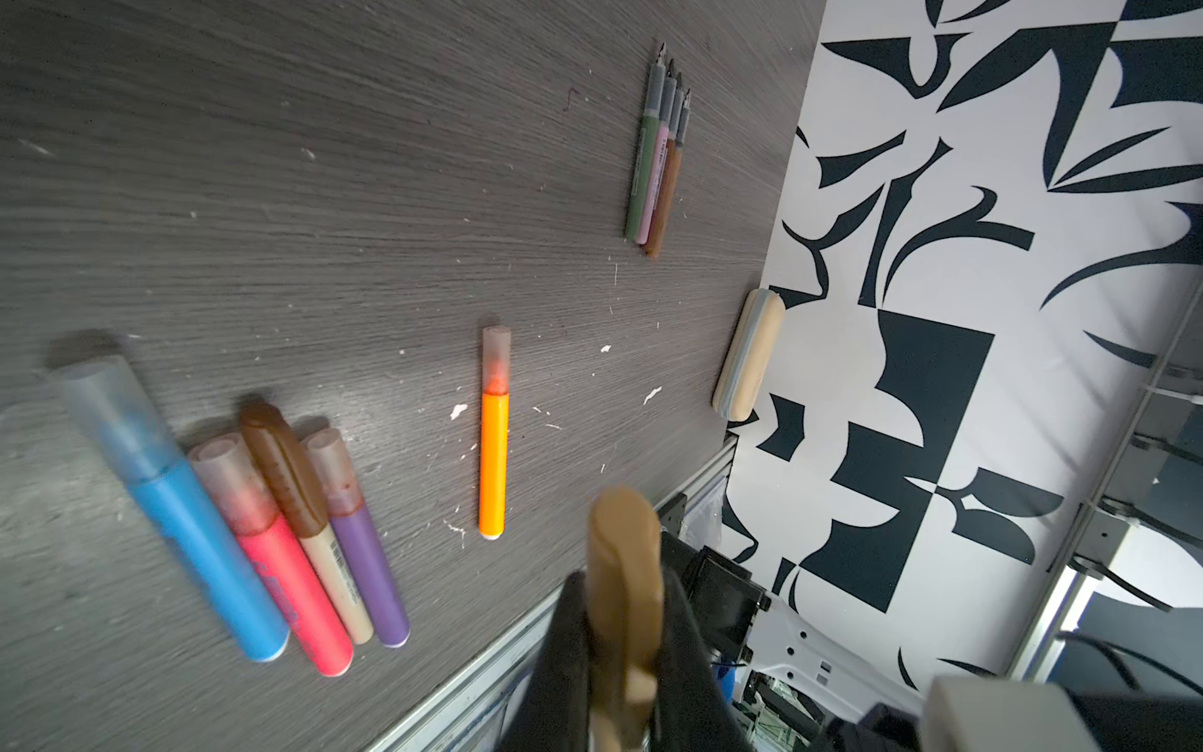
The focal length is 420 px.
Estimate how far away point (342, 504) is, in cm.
18.6
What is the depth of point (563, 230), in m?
0.27
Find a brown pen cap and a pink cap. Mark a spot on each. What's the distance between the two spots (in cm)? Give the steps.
Brown pen cap: at (273, 445), depth ≈ 15.8 cm
Pink cap: at (232, 479), depth ≈ 15.1 cm
Difference in the image plane ≈ 1.4 cm
Depth difference = 15.8 − 15.1 = 0.7 cm
Total distance = √(difference in the image plane² + depth difference²) = √(1.4² + 0.7²) = 1.6 cm
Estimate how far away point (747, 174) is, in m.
0.49
